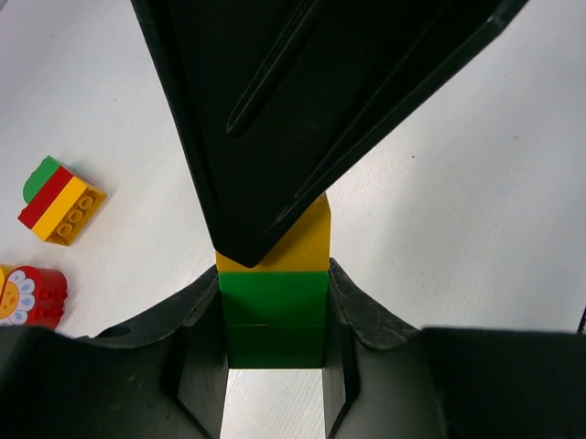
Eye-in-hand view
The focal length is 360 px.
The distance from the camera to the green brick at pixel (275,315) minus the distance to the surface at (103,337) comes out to 4.8 centimetres.
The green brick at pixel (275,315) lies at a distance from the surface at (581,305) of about 28.5 centimetres.
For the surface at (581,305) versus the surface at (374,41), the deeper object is the surface at (581,305).
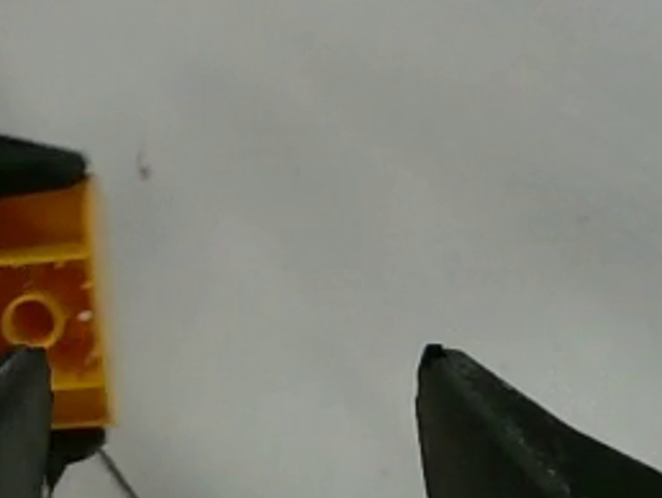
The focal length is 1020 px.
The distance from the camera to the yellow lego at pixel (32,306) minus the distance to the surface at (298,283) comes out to -26.0 centimetres.
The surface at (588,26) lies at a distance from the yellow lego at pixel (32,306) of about 27.1 centimetres.
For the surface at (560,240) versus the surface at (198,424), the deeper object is the surface at (198,424).
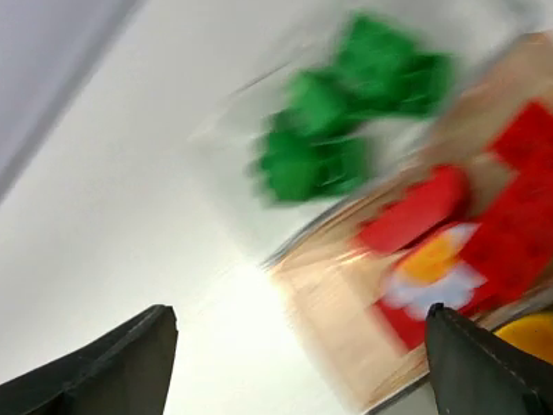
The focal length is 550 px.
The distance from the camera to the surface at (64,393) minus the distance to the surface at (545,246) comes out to -12.8 centimetres.
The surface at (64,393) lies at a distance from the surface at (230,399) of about 30.7 centimetres.
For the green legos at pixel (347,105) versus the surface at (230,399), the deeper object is the surface at (230,399).
